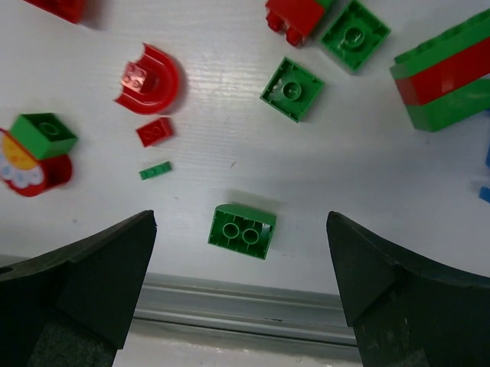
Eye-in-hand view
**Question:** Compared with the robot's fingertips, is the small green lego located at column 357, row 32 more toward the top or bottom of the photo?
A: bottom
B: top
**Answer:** B

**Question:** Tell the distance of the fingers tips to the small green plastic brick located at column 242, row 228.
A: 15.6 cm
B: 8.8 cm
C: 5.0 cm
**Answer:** B

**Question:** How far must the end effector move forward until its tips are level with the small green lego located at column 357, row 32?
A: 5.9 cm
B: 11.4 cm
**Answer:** B

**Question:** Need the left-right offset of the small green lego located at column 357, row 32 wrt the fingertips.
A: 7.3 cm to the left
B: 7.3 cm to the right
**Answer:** B

